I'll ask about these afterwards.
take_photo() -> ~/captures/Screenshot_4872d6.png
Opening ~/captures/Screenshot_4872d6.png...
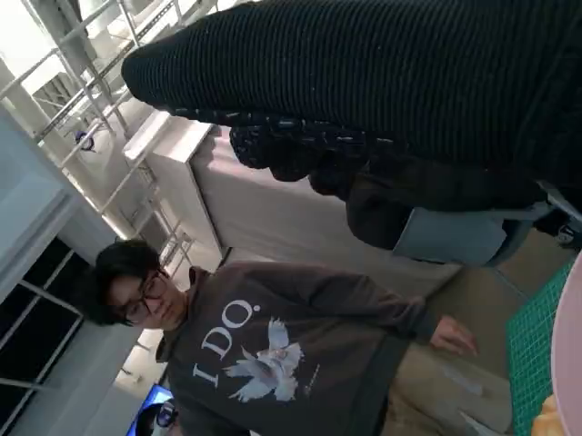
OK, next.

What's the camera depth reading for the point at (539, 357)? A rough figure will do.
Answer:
434 mm
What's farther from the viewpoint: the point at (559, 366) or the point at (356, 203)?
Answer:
the point at (356, 203)
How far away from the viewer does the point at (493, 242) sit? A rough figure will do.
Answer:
1335 mm
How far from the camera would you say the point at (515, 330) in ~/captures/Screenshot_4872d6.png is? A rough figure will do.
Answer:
500 mm
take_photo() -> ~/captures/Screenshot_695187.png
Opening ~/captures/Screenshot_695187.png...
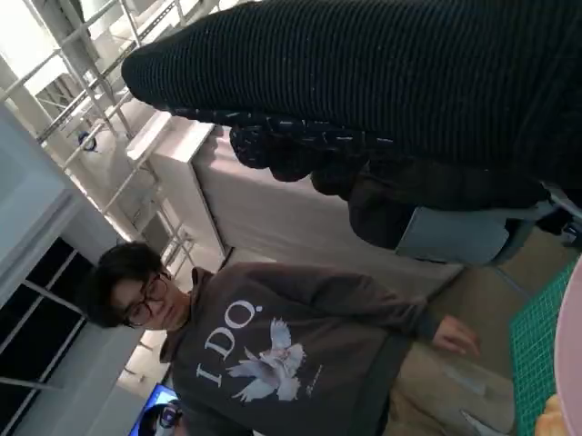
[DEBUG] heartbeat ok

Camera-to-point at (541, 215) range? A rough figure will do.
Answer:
1232 mm
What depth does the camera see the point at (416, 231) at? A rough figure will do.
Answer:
1331 mm
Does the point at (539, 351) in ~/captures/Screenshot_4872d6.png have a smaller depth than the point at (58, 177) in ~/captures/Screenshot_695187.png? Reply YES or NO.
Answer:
YES
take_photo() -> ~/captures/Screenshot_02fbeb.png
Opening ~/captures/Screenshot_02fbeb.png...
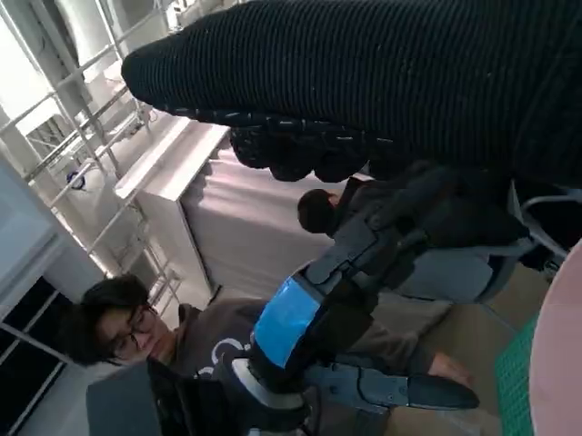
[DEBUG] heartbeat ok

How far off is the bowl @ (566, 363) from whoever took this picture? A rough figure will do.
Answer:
234 mm
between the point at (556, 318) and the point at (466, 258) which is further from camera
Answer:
the point at (466, 258)
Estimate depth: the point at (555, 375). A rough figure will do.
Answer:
231 mm
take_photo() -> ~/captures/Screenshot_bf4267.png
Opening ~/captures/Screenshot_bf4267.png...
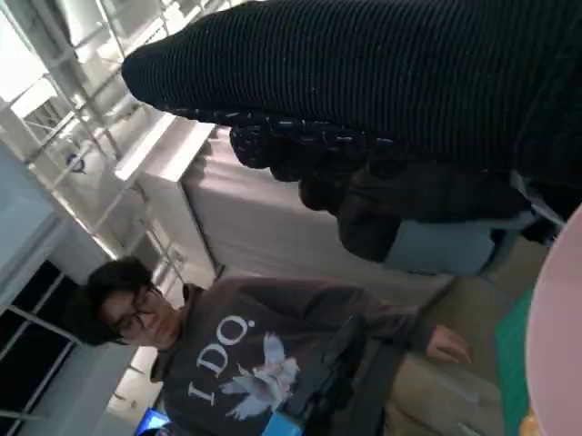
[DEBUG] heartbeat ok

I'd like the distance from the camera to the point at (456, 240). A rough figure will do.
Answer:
1323 mm
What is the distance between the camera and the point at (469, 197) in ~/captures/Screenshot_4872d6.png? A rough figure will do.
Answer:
1157 mm
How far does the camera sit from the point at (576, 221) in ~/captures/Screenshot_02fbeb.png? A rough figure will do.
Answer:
1465 mm
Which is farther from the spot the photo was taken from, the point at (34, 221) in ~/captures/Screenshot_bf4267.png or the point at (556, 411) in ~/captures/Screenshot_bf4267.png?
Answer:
the point at (34, 221) in ~/captures/Screenshot_bf4267.png
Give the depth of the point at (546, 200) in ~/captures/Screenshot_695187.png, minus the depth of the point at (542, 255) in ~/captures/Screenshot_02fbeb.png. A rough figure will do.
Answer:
-429 mm
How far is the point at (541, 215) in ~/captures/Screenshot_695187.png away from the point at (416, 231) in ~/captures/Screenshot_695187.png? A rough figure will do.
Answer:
405 mm
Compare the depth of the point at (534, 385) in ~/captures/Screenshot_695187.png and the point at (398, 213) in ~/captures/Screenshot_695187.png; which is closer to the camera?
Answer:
the point at (534, 385) in ~/captures/Screenshot_695187.png
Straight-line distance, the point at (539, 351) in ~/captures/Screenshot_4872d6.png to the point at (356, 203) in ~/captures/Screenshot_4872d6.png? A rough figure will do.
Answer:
1070 mm
